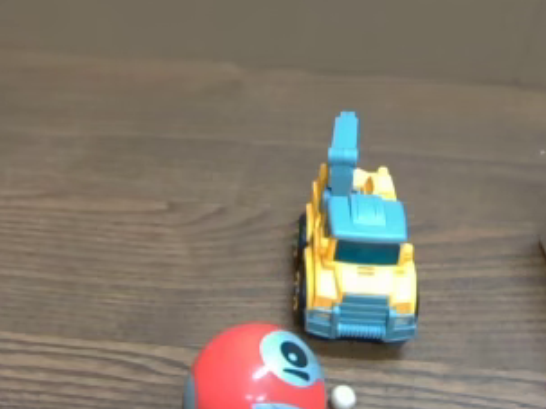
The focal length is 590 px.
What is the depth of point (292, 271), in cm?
35.5
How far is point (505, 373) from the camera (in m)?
0.298
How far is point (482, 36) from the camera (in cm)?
59.3
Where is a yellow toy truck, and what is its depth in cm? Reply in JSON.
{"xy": [355, 283], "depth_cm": 28.7}
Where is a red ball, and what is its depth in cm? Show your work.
Location: (256, 386)
Endpoints: (184, 393), (325, 393)
Apparent size = 325 − 184 = 141 px
Real size ≈ 5.5 cm
Depth = focal length × real size ÷ apparent size = 590 × 5.5 ÷ 141 = 23.0 cm
